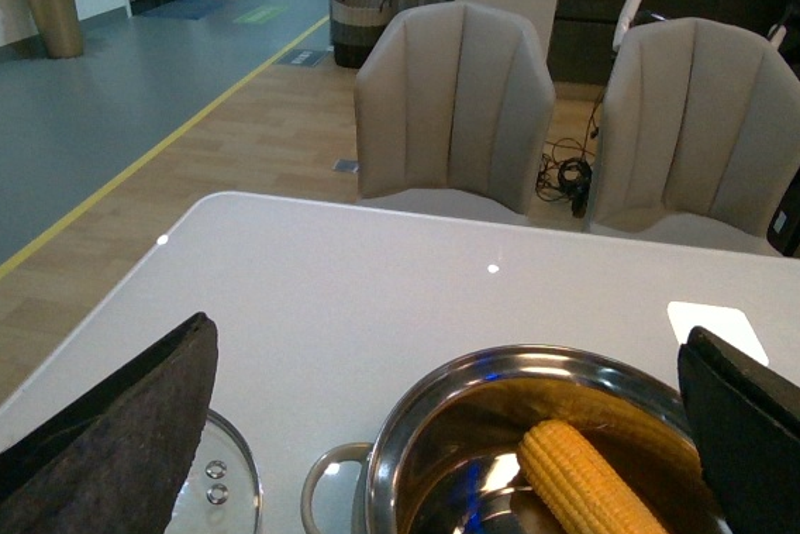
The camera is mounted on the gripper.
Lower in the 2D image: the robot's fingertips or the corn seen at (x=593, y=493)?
the corn seen at (x=593, y=493)
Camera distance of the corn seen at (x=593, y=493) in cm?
approx. 36.2cm
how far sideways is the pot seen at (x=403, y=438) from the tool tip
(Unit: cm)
0.3cm to the left
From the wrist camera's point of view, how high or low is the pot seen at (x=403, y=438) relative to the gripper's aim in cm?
22.1cm down
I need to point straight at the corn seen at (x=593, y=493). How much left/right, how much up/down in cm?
12.1cm to the right, then 26.5cm down
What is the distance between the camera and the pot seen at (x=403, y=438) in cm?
approx. 34.8cm
